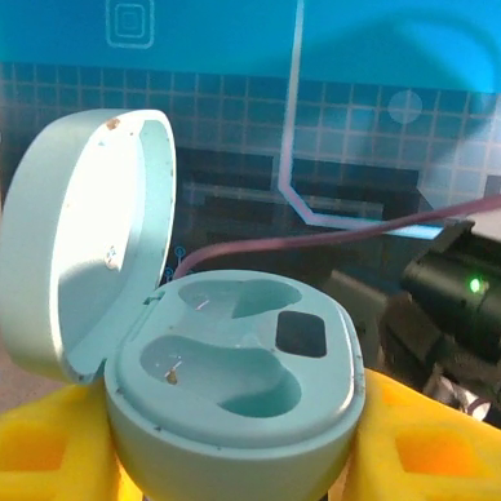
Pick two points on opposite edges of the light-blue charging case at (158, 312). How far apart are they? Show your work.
Real size ≈ 5.9 cm
Edges: (20, 164), (325, 492)
Size in pixels = √((325 − 20)² + (492 − 164)²) = 448 px
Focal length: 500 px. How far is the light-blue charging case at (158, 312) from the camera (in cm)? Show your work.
Depth = focal length × real size / size in pixels = 500 × 5.9 / 448 = 6.6 cm
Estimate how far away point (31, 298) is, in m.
0.061
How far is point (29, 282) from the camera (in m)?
0.060
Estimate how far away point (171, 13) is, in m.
0.708
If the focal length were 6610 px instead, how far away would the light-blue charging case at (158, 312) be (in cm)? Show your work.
Depth = focal length × real size / size in pixels = 6610 × 5.9 / 448 = 87.1 cm
